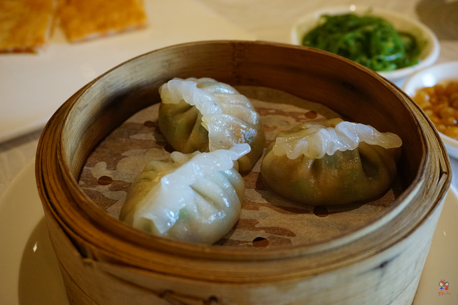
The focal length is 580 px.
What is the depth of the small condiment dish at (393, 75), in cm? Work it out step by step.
Opposite edges: (309, 14), (434, 62)
Actual span ≈ 9.5 cm
Apparent span = √((434 - 309)² + (62 - 14)²) = 134 px
Distance = focal length · actual span / apparent span = 580 · 9.5 / 134 = 41.1 cm
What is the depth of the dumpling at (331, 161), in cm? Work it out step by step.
Opposite edges: (261, 162), (397, 161)
Actual span ≈ 6.0 cm
Apparent span = √((397 - 261)² + (162 - 161)²) = 136 px
Distance = focal length · actual span / apparent span = 580 · 6.0 / 136 = 25.6 cm
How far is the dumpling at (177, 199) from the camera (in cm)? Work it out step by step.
Opposite edges: (127, 193), (244, 193)
Actual span ≈ 4.7 cm
Apparent span = 244 - 127 = 117 px
Distance = focal length · actual span / apparent span = 580 · 4.7 / 117 = 23.3 cm
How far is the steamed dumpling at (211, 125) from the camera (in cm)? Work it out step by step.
Opposite edges: (159, 126), (262, 126)
Actual span ≈ 4.9 cm
Apparent span = 262 - 159 = 103 px
Distance = focal length · actual span / apparent span = 580 · 4.9 / 103 = 27.6 cm
